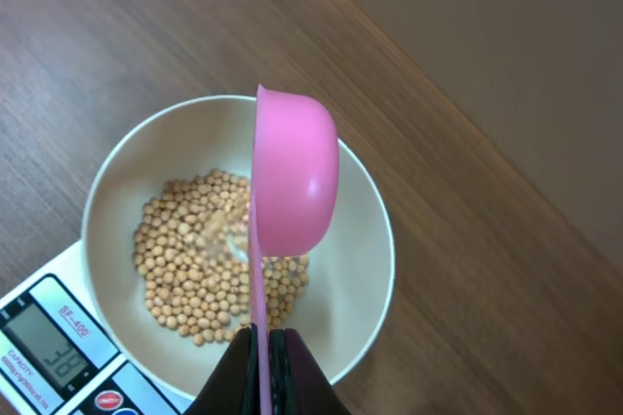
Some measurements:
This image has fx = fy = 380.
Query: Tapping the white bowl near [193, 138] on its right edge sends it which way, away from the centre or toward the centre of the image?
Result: Away from the centre
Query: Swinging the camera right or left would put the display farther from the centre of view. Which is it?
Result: Right
